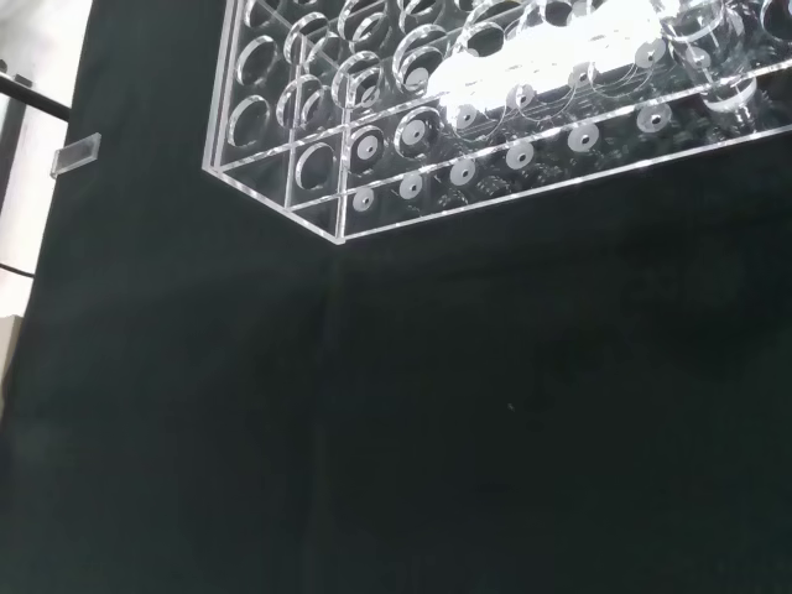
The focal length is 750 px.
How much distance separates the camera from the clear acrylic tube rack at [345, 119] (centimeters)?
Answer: ~25.8 cm
